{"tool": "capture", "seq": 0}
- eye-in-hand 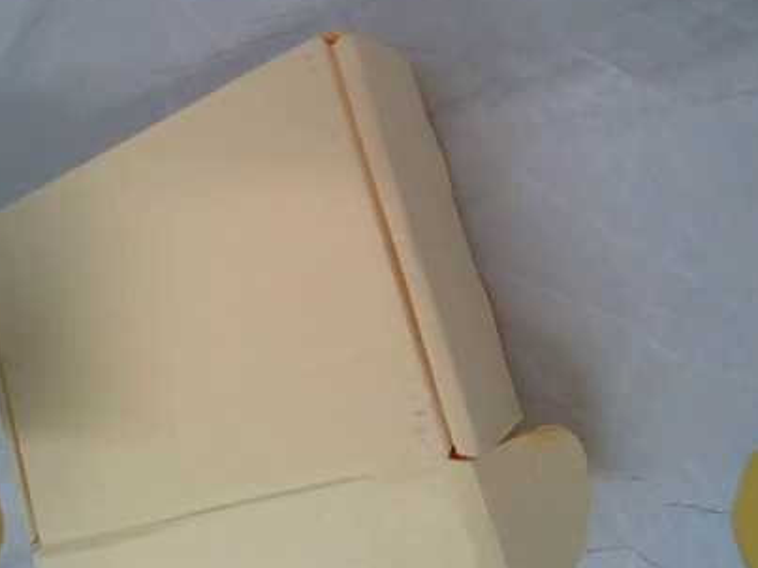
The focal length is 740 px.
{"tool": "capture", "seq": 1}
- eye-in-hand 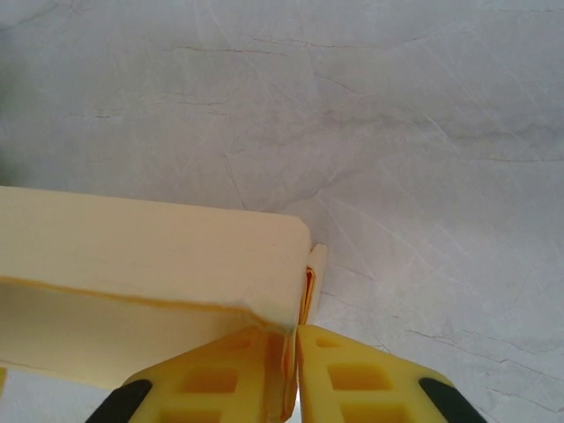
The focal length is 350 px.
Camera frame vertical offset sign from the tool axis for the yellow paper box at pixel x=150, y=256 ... Up
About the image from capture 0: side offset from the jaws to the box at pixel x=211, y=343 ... Left 38 millimeters
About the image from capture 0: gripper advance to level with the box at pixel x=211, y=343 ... 87 millimeters
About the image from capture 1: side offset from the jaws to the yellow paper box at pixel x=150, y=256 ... Left 37 millimeters
